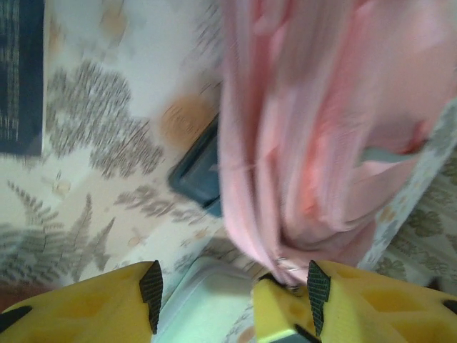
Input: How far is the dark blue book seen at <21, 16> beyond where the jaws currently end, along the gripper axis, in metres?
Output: Around 0.066 metres to go.
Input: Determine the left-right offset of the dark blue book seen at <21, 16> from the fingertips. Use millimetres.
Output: 92 millimetres left or so.
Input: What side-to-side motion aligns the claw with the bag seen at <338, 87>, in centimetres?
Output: Just about 5.3 centimetres right.
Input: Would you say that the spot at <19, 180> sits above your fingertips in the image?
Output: Yes.
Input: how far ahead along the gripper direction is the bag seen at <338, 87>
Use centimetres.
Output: Estimated 7.8 centimetres.
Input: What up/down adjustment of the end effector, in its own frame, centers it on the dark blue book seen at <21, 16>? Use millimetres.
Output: Go 80 millimetres up.
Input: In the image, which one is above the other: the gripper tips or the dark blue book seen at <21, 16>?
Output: In the image, the dark blue book seen at <21, 16> is above the gripper tips.
